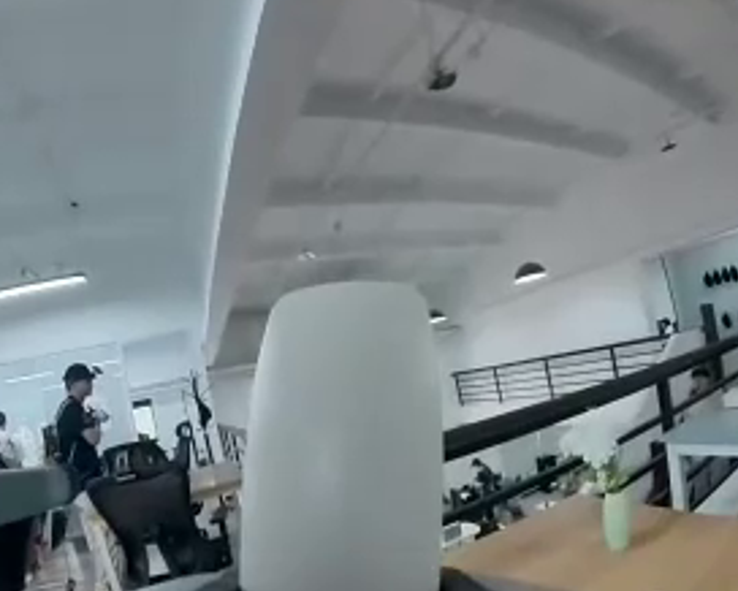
Input: Check whether the camera can see a small vase. Return a boolean.
Output: true
